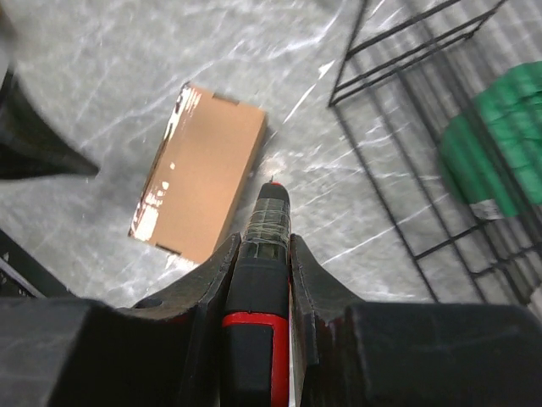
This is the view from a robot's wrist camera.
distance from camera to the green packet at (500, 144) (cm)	27.6
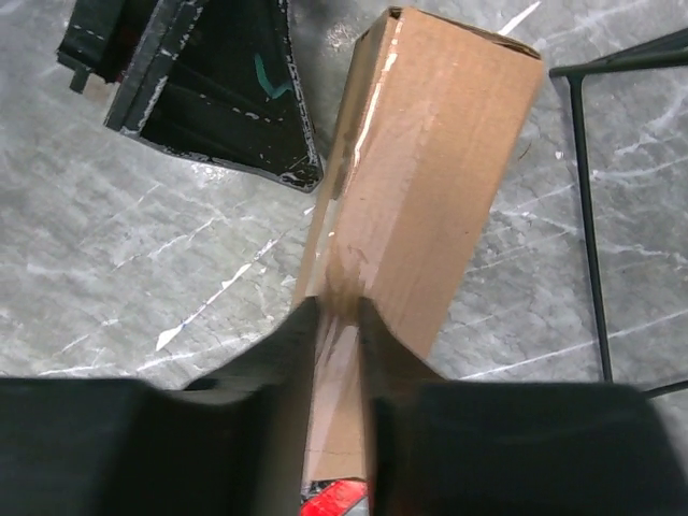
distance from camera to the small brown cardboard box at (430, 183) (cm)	13.2
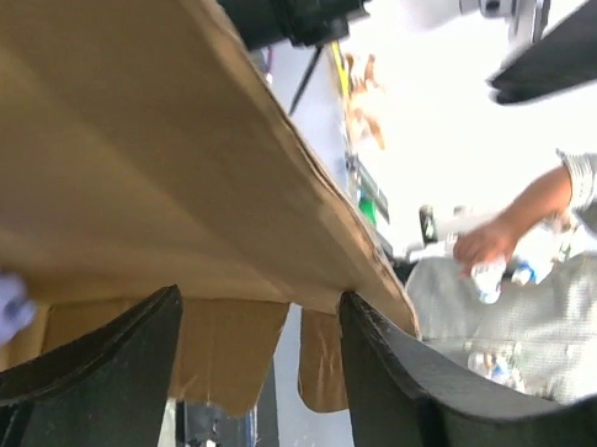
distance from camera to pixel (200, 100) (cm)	10.2
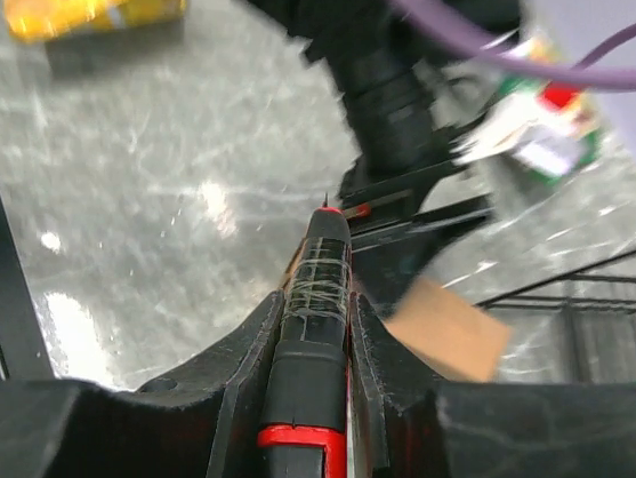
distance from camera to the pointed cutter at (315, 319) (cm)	12.0
